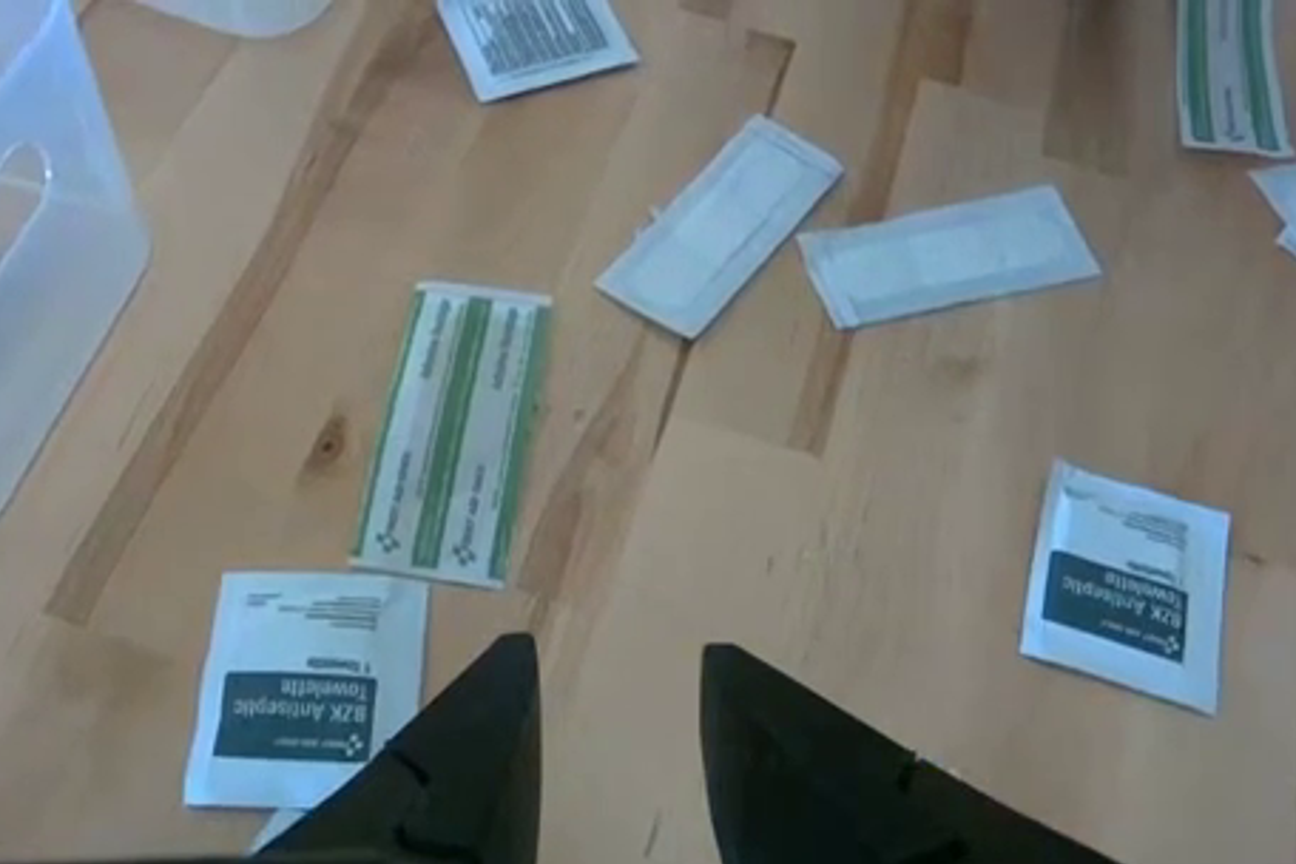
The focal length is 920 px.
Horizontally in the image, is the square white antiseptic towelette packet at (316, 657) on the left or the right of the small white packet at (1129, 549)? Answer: Left.
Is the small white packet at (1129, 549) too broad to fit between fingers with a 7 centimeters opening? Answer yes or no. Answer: No.
